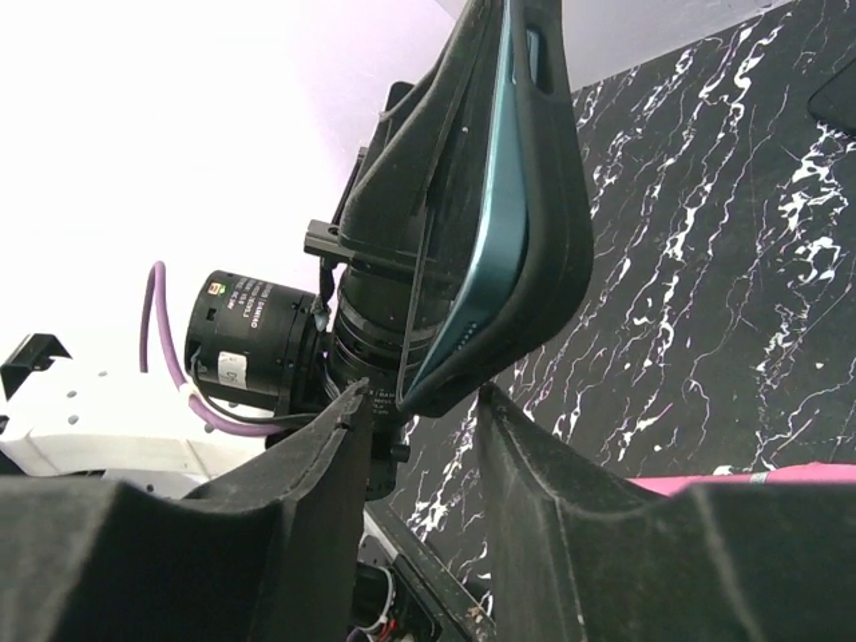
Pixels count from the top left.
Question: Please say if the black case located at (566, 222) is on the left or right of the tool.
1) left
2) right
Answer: 2

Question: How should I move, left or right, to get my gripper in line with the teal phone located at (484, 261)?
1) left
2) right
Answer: 2

